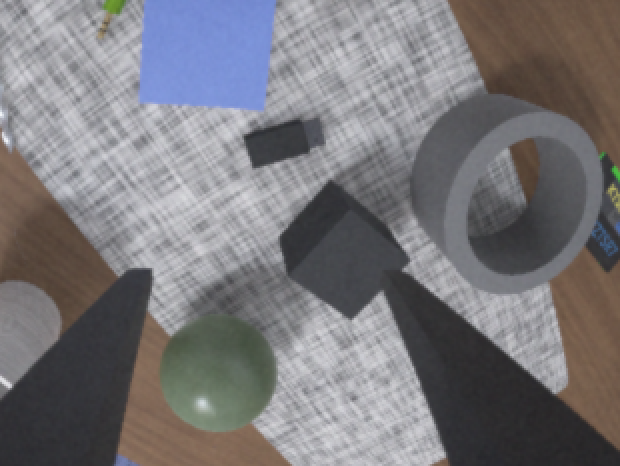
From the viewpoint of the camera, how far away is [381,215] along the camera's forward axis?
275 millimetres

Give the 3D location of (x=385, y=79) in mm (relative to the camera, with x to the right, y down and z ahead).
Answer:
(40, -79, 242)

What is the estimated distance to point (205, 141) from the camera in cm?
24.1

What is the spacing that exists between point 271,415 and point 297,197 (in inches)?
6.39

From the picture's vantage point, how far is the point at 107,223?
0.819ft

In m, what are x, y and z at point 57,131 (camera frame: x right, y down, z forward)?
(-0.128, -0.053, 0.224)

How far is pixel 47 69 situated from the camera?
8.25 inches

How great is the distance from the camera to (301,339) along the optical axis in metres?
0.30

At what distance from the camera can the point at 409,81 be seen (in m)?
0.24

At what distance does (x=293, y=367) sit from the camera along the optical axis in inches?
12.26

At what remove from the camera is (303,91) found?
0.24 meters
